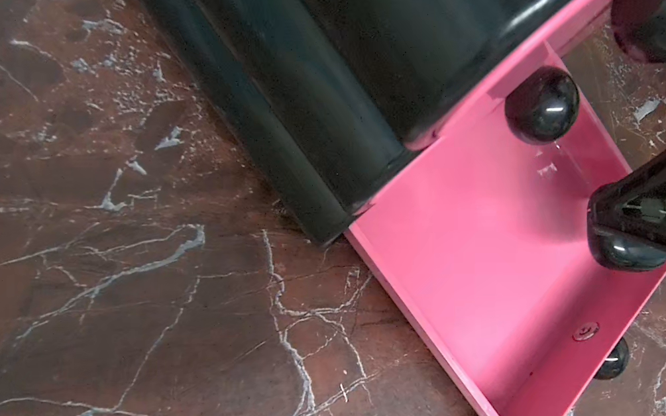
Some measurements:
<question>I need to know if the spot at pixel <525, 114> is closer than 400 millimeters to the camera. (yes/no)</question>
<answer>yes</answer>
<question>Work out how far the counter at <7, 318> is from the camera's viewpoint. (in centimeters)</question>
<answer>20.9 centimeters</answer>
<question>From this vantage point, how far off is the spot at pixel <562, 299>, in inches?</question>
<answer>10.7 inches</answer>
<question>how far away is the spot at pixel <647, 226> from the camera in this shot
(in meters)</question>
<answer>0.199 meters</answer>
